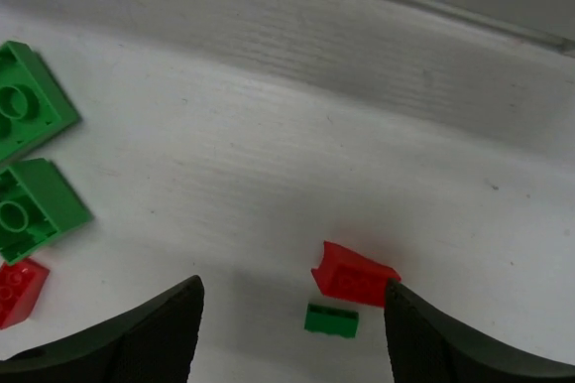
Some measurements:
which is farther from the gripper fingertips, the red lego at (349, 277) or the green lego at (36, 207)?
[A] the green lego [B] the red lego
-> A
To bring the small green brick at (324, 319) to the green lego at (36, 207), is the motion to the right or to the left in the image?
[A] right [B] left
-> B
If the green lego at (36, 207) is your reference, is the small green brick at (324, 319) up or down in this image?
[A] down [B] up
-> A
